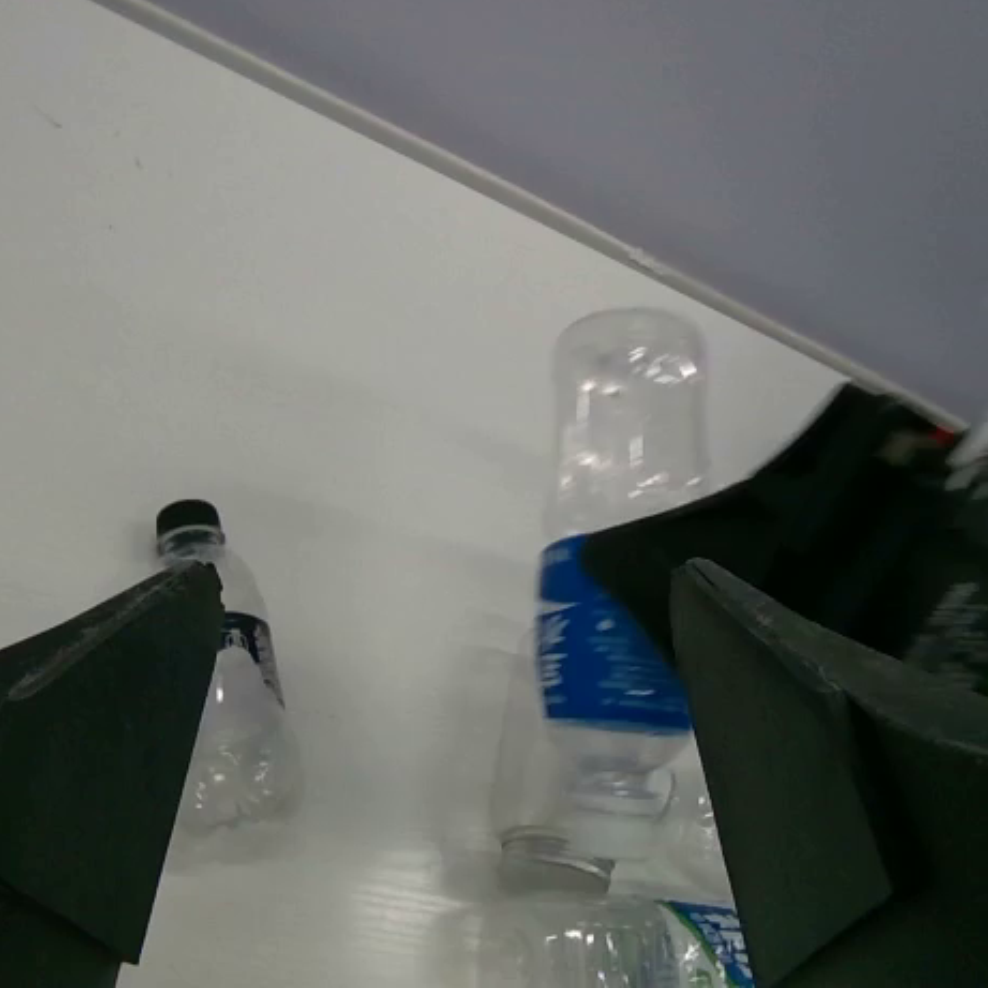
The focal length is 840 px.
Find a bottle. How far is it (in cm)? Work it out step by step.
Position in the image: (243, 772)
Endpoints: (217, 513), (241, 822)
Size in pixels = √((241 - 217)² + (822 - 513)²) = 310 px
True size ≈ 14.2 cm
Distance = focal length × true size / size in pixels = 840 × 14.2 / 310 = 38.5 cm
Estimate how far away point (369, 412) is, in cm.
51.8
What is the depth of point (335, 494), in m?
0.48
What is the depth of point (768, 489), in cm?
24.9
